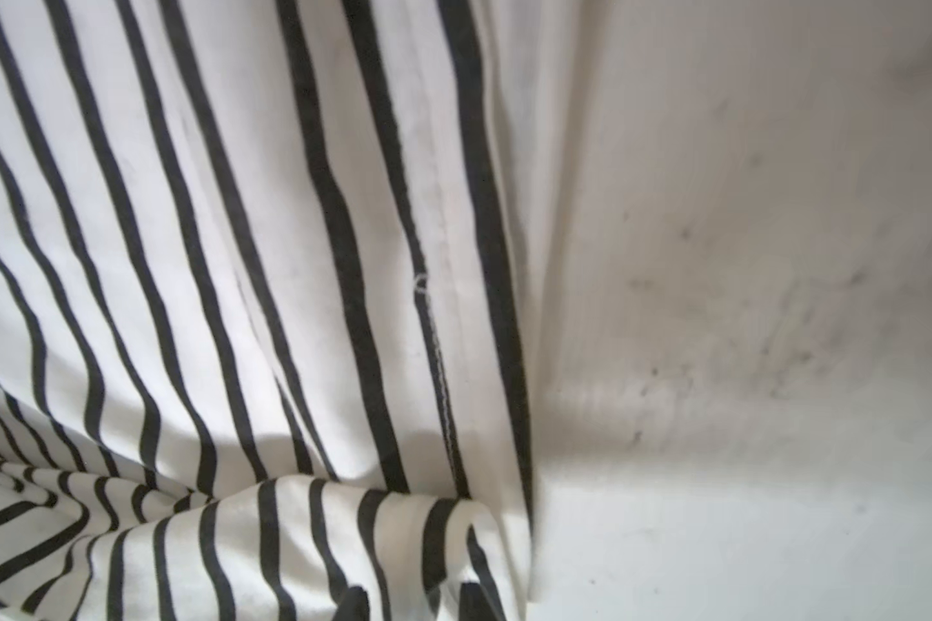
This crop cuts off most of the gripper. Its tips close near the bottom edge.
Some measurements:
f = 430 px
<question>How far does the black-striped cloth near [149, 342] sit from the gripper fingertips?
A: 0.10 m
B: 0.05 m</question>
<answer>A</answer>
